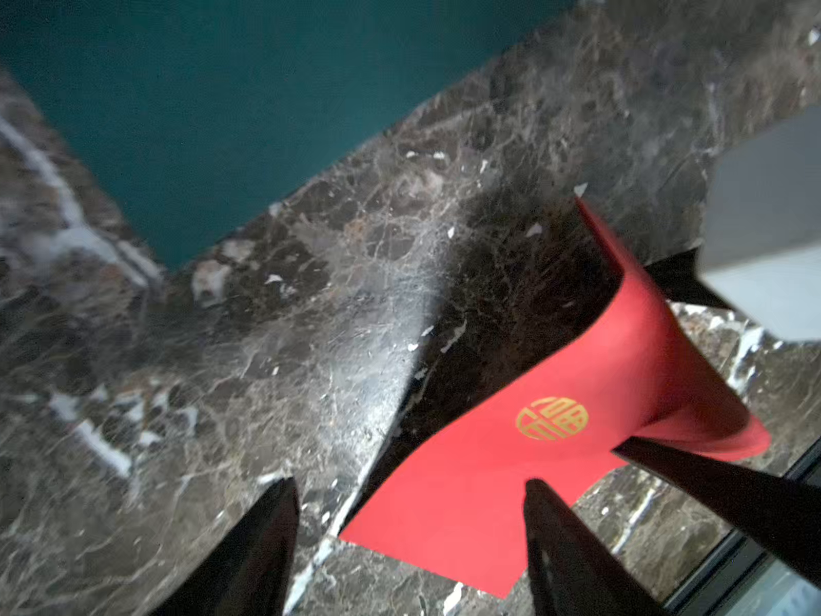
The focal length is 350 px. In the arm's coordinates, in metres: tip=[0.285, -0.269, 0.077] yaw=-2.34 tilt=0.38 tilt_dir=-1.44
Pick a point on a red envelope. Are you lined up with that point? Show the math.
Red envelope: at (628, 383)
Where the gripper would land: (368, 394)
Offset right in the picture ≈ 0.085 m
Offset up in the picture ≈ 0.017 m
Picture right, in the arm's axes = (cos(yaw), sin(yaw)) = (cos(-2.34), sin(-2.34)) = (-0.696, -0.718)
Picture up, in the arm's axes = (-sin(yaw), cos(yaw)) = (0.718, -0.696)
Move = offset right × picture right + offset up × picture up = 0.085 × (-0.696, -0.718) + 0.017 × (0.718, -0.696) = (-0.047, -0.073) m
New position = tip + move = (0.285, -0.269) + (-0.047, -0.073) = (0.238, -0.342) m
Length of the move = √((-0.047)² + (-0.073)²) = 0.087 m
Lined up (within 0.02 m)? 0.087 ≥ 0.02, so no
